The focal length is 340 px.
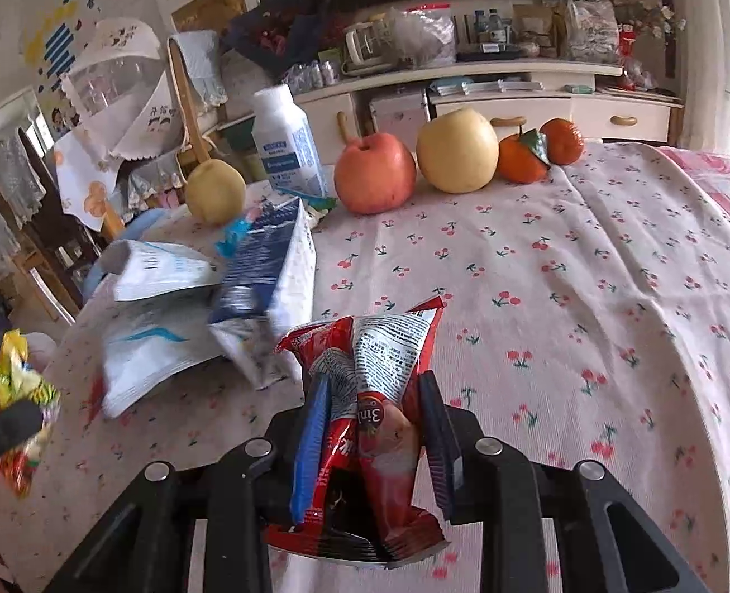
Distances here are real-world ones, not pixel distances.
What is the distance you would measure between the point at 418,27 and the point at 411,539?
1.353m

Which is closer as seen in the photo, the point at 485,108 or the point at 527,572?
the point at 527,572

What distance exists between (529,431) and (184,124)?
58.96 inches

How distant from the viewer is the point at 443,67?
1.042 metres

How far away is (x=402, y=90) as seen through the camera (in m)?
1.160

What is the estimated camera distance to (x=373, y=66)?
1110mm

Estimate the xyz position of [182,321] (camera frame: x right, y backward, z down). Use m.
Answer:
(-0.114, -0.193, 0.015)

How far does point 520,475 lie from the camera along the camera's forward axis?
0.068 m

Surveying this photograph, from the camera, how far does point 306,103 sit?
3.919 ft

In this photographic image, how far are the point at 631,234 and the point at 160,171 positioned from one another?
5.220 ft

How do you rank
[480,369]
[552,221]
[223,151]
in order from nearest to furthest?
[480,369], [552,221], [223,151]

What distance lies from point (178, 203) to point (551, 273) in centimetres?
195.1

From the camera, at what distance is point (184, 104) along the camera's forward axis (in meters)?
1.082

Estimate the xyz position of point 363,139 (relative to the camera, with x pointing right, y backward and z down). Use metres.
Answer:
(-0.002, -0.293, -0.144)

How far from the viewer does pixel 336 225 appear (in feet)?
1.042

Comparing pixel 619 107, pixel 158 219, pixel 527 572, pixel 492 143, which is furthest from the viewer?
pixel 619 107

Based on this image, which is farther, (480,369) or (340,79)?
(340,79)

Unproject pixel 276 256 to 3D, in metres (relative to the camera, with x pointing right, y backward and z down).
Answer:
(-0.053, -0.199, -0.024)

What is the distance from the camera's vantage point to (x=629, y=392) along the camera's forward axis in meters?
0.135

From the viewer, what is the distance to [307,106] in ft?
3.951

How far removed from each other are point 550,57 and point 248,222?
1.423 metres

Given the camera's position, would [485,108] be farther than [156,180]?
No

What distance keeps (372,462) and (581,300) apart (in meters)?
0.170
